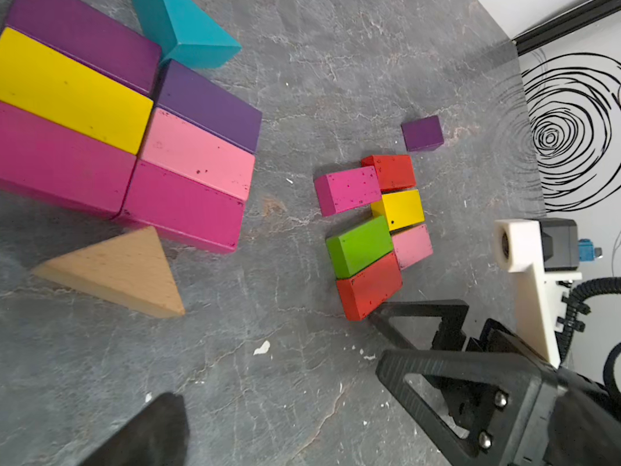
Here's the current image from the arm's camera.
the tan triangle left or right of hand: left
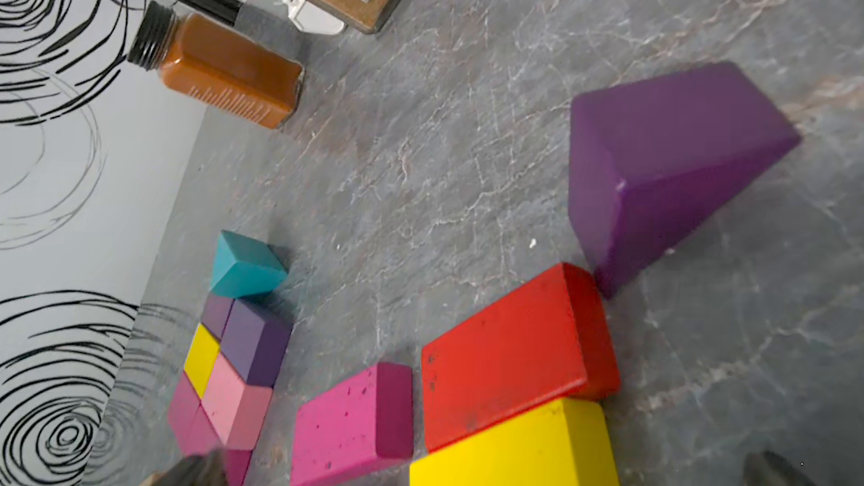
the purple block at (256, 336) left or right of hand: left
